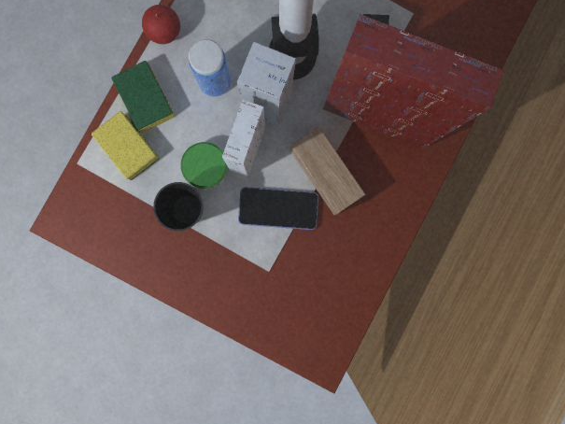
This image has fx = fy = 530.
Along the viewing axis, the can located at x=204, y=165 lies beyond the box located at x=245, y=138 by 5.1 inches.
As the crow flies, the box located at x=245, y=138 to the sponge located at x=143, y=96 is 10.1 inches.
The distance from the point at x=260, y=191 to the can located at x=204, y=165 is 4.5 inches.
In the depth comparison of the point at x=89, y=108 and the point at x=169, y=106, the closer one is the point at x=169, y=106.
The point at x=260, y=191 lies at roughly 38.6 inches from the camera.
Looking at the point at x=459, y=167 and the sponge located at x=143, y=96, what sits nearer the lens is the sponge located at x=143, y=96.
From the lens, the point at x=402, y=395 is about 36.3 inches away.
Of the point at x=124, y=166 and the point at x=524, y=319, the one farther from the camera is the point at x=124, y=166.
